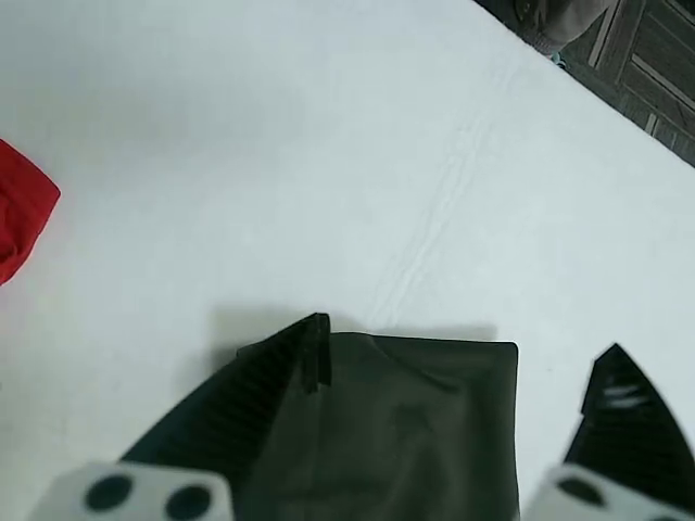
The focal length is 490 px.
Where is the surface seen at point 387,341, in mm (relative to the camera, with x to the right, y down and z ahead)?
(15, 41, 250)

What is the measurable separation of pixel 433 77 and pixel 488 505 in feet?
0.754

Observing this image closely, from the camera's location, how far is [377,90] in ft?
0.867

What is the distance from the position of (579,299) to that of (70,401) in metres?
0.275

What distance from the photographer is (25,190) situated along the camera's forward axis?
20.9cm

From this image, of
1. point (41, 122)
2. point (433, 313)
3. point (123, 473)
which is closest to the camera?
point (123, 473)

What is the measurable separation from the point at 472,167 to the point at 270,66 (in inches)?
4.83

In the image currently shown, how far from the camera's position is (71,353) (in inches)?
8.42

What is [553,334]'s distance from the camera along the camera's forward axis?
29.1cm

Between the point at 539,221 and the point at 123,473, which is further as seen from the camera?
the point at 539,221

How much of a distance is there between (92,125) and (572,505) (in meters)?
0.233

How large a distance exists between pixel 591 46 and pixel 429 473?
1.265m

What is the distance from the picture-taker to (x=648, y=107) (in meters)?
1.242

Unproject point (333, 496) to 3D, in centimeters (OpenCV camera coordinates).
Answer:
(-1.1, 10.8, 22.4)

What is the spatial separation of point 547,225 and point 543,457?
0.136m

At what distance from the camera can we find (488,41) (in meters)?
0.287

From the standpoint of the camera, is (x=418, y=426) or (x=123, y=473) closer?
(x=123, y=473)

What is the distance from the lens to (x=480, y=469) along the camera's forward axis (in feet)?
0.829

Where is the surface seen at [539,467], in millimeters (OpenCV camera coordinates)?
(104, 119, 283)

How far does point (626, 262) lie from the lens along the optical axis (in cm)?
31.0

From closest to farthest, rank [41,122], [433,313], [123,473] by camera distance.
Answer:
[123,473] < [41,122] < [433,313]

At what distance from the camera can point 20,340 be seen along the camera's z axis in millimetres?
208
